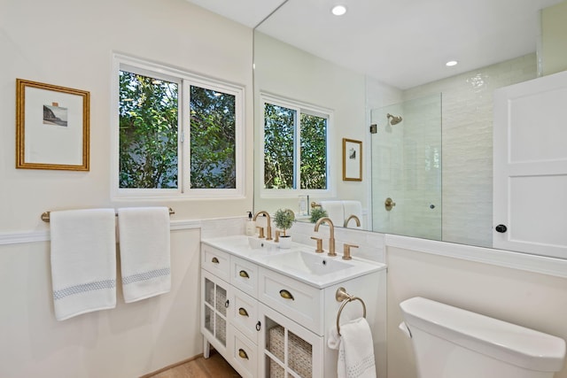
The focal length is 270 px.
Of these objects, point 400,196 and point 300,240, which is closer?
point 400,196

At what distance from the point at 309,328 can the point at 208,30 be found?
2147mm

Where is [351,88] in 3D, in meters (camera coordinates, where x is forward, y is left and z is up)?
(1.78, -0.44, 0.65)

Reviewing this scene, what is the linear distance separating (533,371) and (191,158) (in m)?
2.08

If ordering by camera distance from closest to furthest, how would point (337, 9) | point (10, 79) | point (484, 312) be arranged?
point (484, 312)
point (10, 79)
point (337, 9)

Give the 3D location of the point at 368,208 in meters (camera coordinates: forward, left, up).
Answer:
(1.62, -0.51, -0.12)

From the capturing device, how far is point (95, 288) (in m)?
1.55

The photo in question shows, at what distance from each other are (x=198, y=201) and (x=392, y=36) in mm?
1654

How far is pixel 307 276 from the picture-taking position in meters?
1.19

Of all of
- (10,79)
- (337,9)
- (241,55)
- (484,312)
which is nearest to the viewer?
(484,312)

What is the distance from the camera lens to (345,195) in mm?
1784

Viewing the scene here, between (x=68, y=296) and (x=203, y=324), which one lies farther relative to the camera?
(x=203, y=324)

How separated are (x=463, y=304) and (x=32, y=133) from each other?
2285 mm

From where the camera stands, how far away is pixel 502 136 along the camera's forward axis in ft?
3.52

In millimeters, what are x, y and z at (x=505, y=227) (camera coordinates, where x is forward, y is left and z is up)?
(1068, -870, -149)

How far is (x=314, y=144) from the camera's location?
6.72ft

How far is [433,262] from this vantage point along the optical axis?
127cm

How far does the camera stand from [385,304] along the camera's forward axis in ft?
4.69

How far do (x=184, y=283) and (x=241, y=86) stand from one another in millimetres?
1629

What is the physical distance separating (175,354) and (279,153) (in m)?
1.68

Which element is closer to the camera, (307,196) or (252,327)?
(252,327)

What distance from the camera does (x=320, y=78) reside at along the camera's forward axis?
6.64 feet

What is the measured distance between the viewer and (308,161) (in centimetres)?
208
